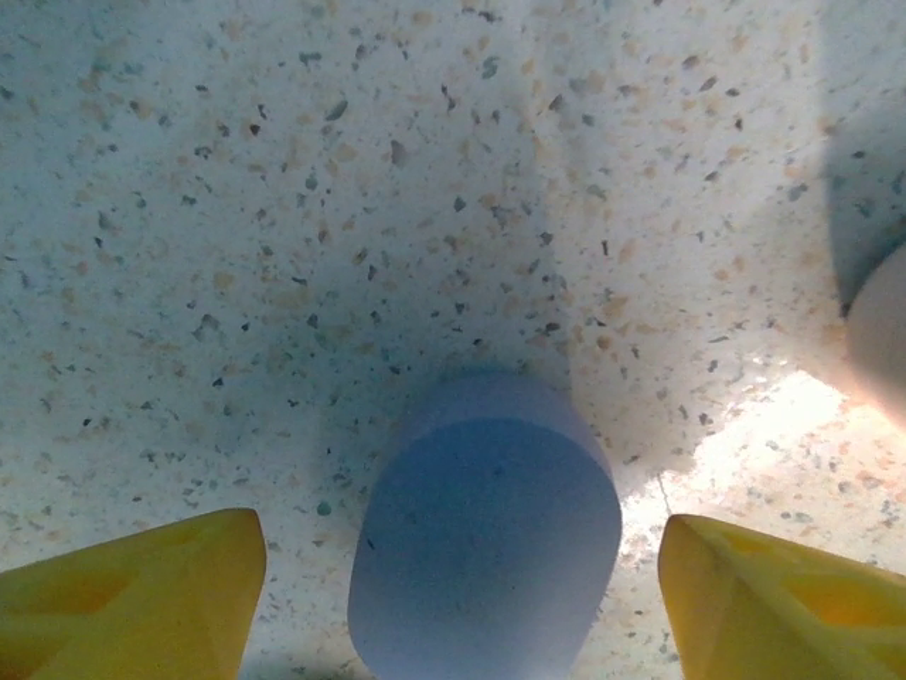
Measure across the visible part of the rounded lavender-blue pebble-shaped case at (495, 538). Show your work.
True size ≈ 3.9 cm
Edges: (368, 505), (612, 570)
Size in the image = sqrt((612 - 368)^2 + (570 - 505)^2) = 253 px
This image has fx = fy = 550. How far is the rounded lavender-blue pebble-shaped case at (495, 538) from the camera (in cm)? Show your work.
Depth = focal length * true size / size in the image = 550 * 3.9 / 253 = 8.5 cm
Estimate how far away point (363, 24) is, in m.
0.085
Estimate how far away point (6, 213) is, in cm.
9.8
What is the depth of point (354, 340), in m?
0.102
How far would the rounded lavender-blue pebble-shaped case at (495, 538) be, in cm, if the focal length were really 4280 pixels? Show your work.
Depth = focal length * true size / size in the image = 4280 * 3.9 / 253 = 66.0 cm
